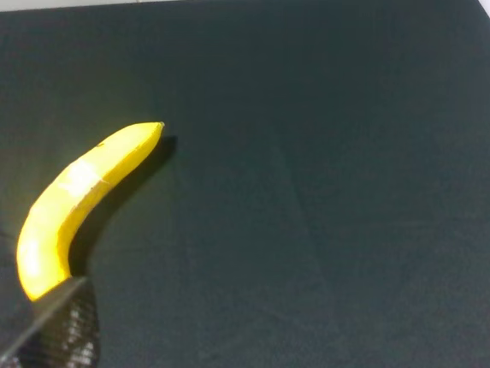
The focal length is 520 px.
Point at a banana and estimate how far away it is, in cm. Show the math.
Location: (81, 192)
Endpoints: (21, 286), (126, 126)
Span in pixels = sqrt((126 - 21)^2 + (286 - 126)^2) = 191 px
Actual span ≈ 15.7 cm
Depth = focal length * actual span / span in pixels = 520 * 15.7 / 191 = 42.7 cm
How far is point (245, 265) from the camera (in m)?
0.41
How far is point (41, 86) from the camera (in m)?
0.54
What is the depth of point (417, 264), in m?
0.41
